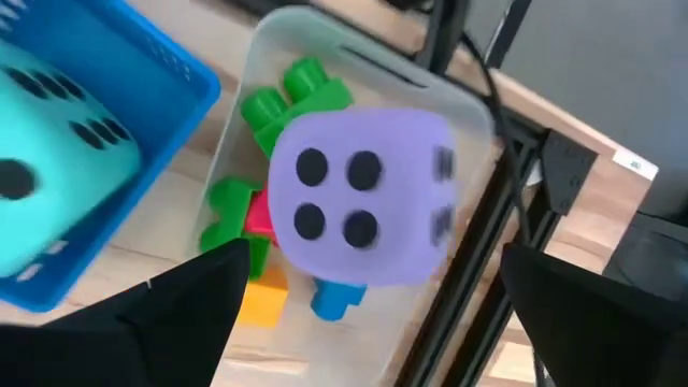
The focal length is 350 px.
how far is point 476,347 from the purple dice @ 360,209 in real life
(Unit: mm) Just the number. 258
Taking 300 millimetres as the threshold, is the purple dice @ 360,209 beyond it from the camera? No
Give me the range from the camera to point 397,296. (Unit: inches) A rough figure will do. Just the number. 12
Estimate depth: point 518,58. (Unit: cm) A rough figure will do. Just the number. 123
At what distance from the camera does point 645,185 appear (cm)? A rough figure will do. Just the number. 36
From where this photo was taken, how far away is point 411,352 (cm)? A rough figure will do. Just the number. 33
